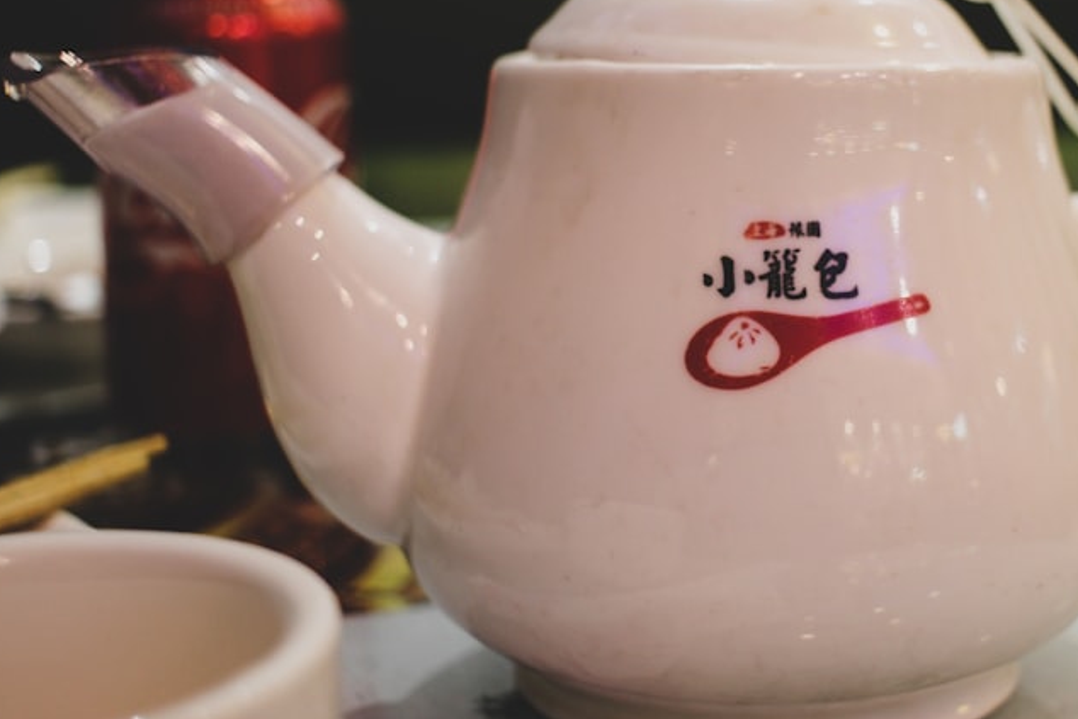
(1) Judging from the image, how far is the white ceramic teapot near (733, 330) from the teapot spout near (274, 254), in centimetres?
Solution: Approx. 8.0 cm
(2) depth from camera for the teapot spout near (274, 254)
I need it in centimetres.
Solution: Approx. 39.2 cm
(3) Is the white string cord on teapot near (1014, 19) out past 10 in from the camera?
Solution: Yes
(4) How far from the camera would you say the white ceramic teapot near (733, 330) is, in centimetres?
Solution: Approx. 36.6 cm
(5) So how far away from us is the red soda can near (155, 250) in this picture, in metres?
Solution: Approx. 0.529 m
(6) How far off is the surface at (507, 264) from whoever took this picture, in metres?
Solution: Approx. 0.383 m
